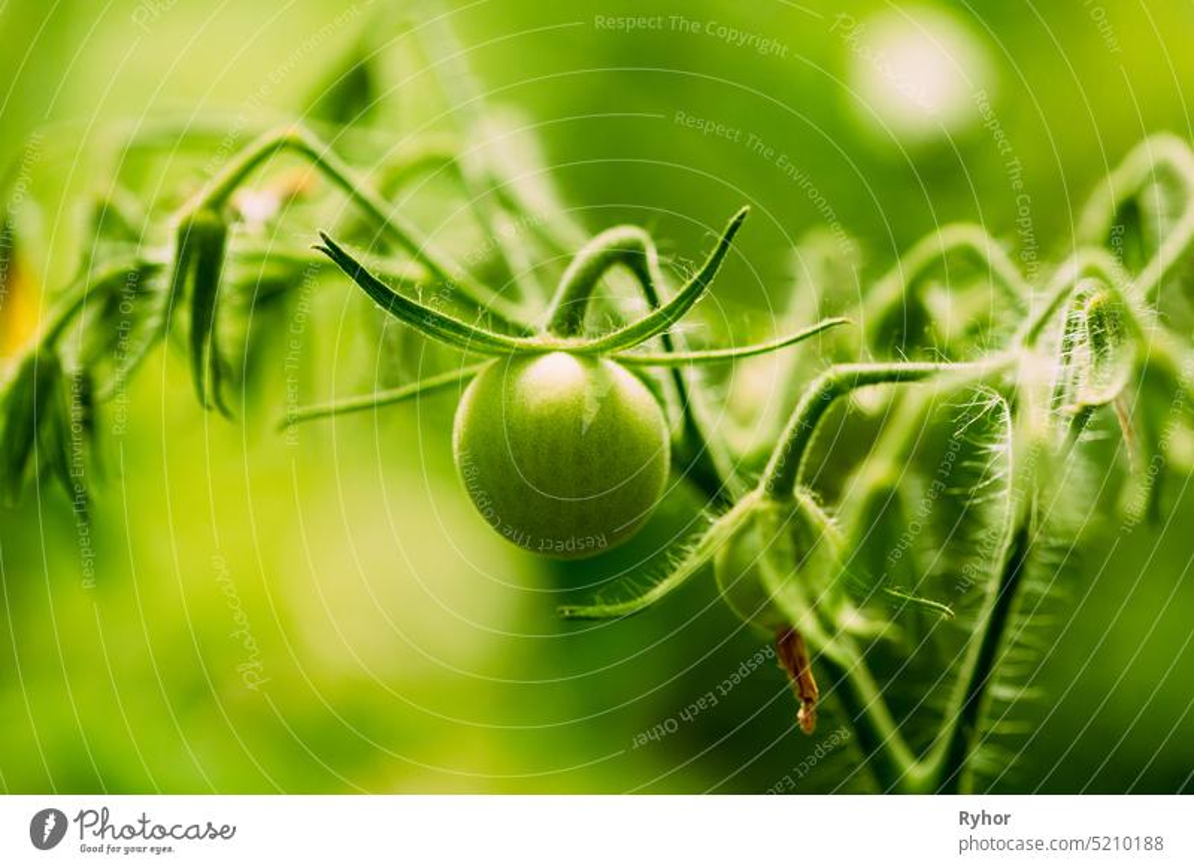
the unripe green tomato fruit at (561,452) or point (815,287) nearer to camera
The unripe green tomato fruit at (561,452).
What is the direct line distance between the dried brown flower remnant at (799,676) and the unripe green tomato fruit at (561,452)?
3.5 centimetres.
What's the depth of the dried brown flower remnant in this frame?
16.5 centimetres.
Does point (611,372) or point (326,209) sit farther from the camera?
Point (326,209).
Report the depth value at point (533,516).
15.3 centimetres.
Could you tell me how far apart point (533,516) and point (326,209) really are?
6.1 centimetres.
